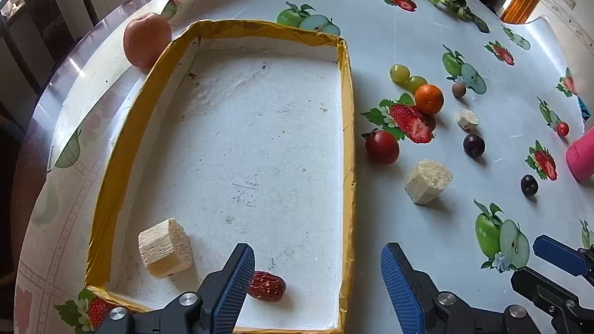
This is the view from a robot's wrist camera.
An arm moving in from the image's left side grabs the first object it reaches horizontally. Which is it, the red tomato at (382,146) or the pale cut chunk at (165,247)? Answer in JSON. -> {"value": "the pale cut chunk"}
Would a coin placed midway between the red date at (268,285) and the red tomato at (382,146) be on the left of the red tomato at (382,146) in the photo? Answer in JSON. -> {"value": "yes"}
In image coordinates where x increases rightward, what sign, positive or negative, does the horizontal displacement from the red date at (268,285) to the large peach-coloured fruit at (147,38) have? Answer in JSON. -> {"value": "negative"}
